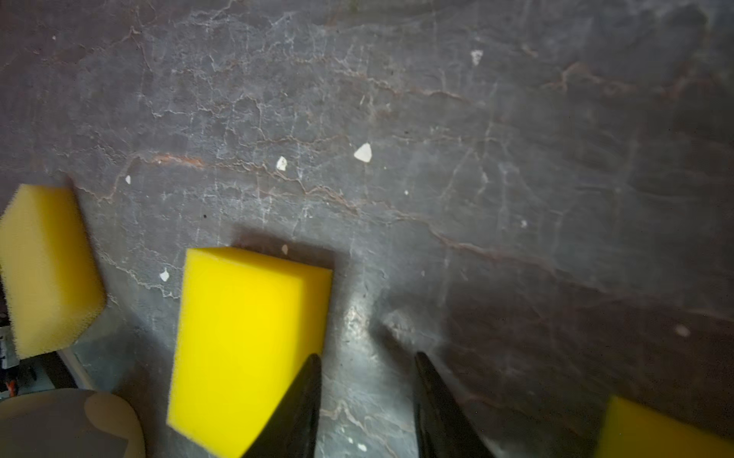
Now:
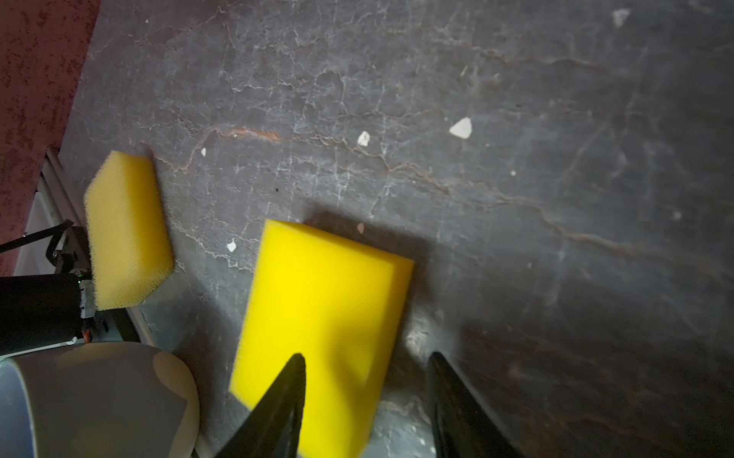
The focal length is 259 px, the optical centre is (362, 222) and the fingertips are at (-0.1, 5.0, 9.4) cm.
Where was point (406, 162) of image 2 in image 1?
[320, 185]
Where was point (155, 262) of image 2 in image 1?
[83, 299]
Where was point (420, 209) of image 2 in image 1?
[334, 229]
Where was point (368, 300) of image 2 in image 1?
[289, 316]
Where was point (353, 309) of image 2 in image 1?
[279, 326]
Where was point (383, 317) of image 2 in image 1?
[306, 331]
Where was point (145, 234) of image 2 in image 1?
[68, 272]
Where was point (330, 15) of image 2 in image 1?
[243, 42]
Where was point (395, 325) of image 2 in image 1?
[319, 337]
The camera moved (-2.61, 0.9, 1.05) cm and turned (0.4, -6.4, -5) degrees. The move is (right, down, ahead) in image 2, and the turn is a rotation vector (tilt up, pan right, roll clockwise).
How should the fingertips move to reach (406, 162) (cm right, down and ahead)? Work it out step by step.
Match in image 1: (320, 185)
Lens distortion: small
With the camera's turn undone = (320, 185) rotated by (-0.4, 6.4, 5) degrees = (353, 185)
Disparity in x = 353 − 406 = -53 px
Pixels from centre = 353 − 362 = -9 px
Depth = (focal length × move right − pixels from centre × move ahead) / disparity = (259 × (-2.61) − (-9) × 1.05) / (-53) = (-675.99 − (-9.45)) / (-53) = -666.54 / (-53) = 12.6 cm
Right of the camera ≈ 2.2 cm
Down from the camera ≈ -2.7 cm
From the fingertips = (right, down, depth) − fingertips = (2.2, -2.7, 12.6) − (-0.1, 5.0, 9.4) = (2.3, -7.7, 3.2) cm
Between the fingers? no
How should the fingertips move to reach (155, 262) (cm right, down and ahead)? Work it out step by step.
Match in image 1: (83, 299)
Lens distortion: small
With the camera's turn undone = (83, 299) rotated by (-0.4, 6.4, 5) degrees = (134, 272)
Disparity in x = 134 − 155 = -21 px
Pixels from centre = 134 − 362 = -228 px
Depth = (focal length × move right − pixels from centre × move ahead) / disparity = (259 × (-2.61) − (-228) × 1.05) / (-21) = (-675.99 − (-239.4)) / (-21) = -436.59 / (-21) = 20.8 cm
Right of the camera ≈ -16.6 cm
Down from the camera ≈ 3.0 cm
From the fingertips = (right, down, depth) − fingertips = (-16.6, 3.0, 20.8) − (-0.1, 5.0, 9.4) = (-16.5, -2.0, 11.4) cm
Between the fingers? no
